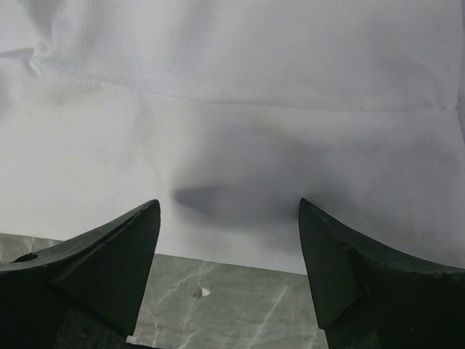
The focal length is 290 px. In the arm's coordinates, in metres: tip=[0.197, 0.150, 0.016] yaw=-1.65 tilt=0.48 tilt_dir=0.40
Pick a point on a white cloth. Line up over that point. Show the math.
White cloth: at (227, 110)
Where the gripper would land: (232, 199)
Error right in the picture ≈ -0.002 m
Error up in the picture ≈ 0.049 m
Picture right, in the arm's axes = (cos(yaw), sin(yaw)) = (cos(-1.65), sin(-1.65)) = (-0.079, -0.997)
Picture up, in the arm's axes = (-sin(yaw), cos(yaw)) = (0.997, -0.079)
Move = error right × picture right + error up × picture up = -0.002 × (-0.079, -0.997) + 0.049 × (0.997, -0.079) = (0.049, -0.002) m
Goal = tip + move = (0.197, 0.150) + (0.049, -0.002) = (0.246, 0.148) m
Length of the move = √(0.049² + (-0.002)²) = 0.049 m
Lined up to begin with (within 0.02 m)? 0.049 ≥ 0.02, so no
